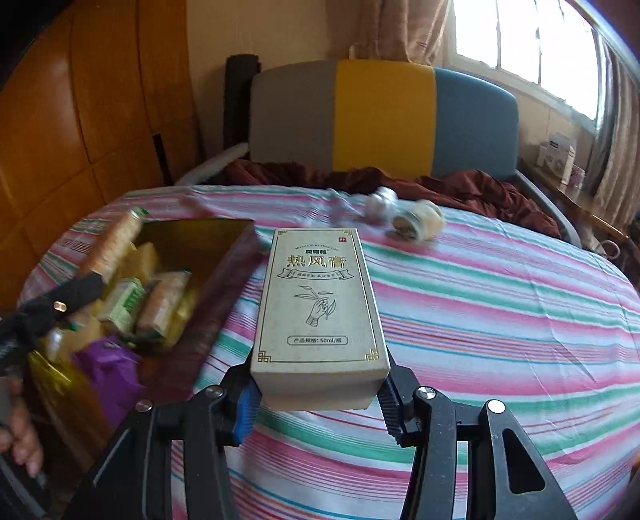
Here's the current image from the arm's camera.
The cream carton at pixel (318, 308) is at a depth of 10.8 cm.
From the viewpoint of this photo, the striped cloth at pixel (500, 312) is 22.8 cm away.
Measured from the camera, the spot at (476, 281) is 26.6 cm away.
Of the spot at (279, 89) and the spot at (232, 290), the shallower in depth is the spot at (232, 290).
